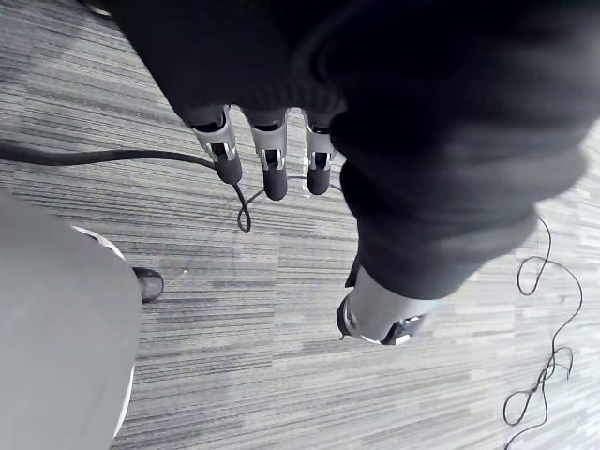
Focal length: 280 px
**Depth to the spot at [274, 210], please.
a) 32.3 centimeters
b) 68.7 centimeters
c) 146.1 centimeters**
b

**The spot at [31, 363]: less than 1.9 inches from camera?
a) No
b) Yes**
a

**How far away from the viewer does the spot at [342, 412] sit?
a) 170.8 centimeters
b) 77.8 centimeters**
b

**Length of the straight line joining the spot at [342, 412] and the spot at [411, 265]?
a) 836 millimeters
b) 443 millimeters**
a

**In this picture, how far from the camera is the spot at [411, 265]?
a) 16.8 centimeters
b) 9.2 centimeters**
b

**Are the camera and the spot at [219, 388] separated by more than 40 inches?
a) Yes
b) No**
b

